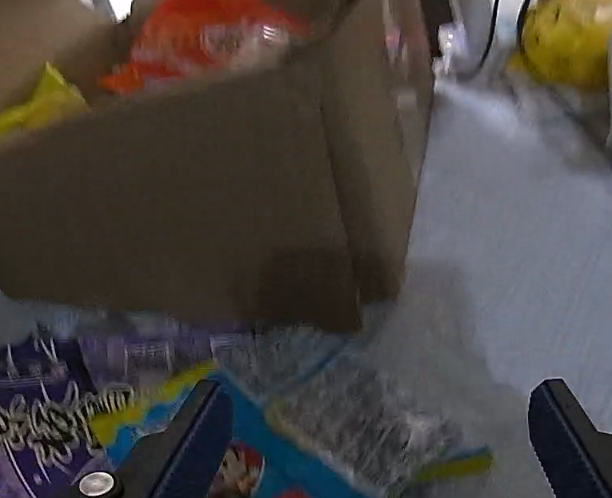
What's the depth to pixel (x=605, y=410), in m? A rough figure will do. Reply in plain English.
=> From the viewpoint of this photo, pixel (x=605, y=410) is 0.15 m away.
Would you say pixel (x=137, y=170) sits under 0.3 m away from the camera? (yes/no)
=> yes
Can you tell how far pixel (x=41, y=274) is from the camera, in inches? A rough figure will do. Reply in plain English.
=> The z-distance from the camera to pixel (x=41, y=274) is 10 in.
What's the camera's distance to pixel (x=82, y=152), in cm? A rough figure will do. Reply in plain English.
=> From where the picture was taken, pixel (x=82, y=152) is about 20 cm away.
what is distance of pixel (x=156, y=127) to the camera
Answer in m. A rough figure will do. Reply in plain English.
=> Pixel (x=156, y=127) is at a depth of 0.18 m.
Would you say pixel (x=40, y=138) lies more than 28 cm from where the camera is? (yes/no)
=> no
